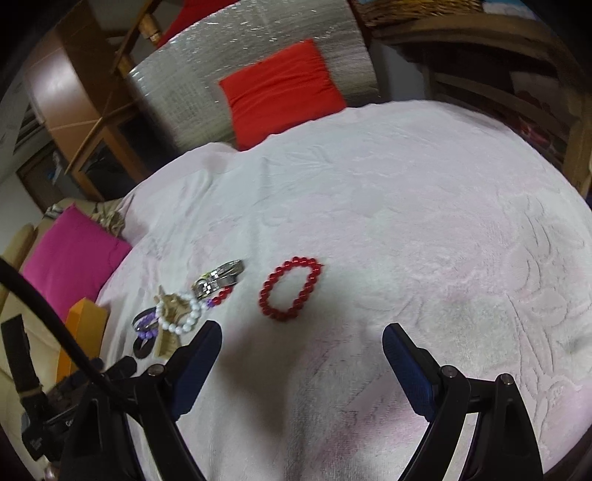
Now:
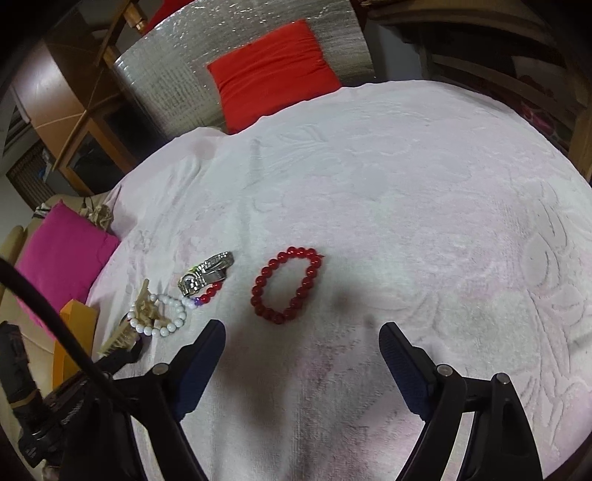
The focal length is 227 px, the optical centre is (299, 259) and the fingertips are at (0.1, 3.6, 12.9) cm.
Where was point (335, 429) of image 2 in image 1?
[328, 413]
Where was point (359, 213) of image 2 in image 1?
[356, 229]
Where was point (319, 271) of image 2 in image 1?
[319, 278]
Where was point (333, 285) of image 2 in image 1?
[330, 289]
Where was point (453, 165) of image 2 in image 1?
[445, 184]
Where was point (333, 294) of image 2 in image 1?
[330, 297]
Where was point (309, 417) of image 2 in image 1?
[306, 402]
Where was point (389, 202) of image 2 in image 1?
[383, 219]
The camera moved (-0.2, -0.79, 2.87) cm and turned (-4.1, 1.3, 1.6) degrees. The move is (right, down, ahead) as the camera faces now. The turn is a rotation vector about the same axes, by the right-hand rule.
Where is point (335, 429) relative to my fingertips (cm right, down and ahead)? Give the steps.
In image 1: (328, 413)
Lens distortion: too large to triangulate
Estimated depth ≈ 11.3 cm
Right of the camera ≈ 2.2 cm
Down from the camera ≈ 10.7 cm
From the fingertips = (right, down, depth) - fingertips = (2.2, 10.7, 11.3) - (0.1, 3.6, 12.9) = (2.1, 7.1, -1.6) cm
Would the fingertips close on that exact spot? no
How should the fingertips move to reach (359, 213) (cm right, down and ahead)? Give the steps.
In image 1: (356, 229)
Lens distortion: small
With the camera's turn undone = (356, 229) rotated by (4.1, -1.3, -1.6) degrees = (350, 211)
Shift in x = 350 - 359 = -9 px, too small to triangulate
Estimated depth ≈ 20.1 cm
Right of the camera ≈ 5.4 cm
Down from the camera ≈ -4.2 cm
From the fingertips = (right, down, depth) - fingertips = (5.4, -4.2, 20.1) - (0.1, 3.6, 12.9) = (5.3, -7.8, 7.2) cm
Would the fingertips close on that exact spot? no
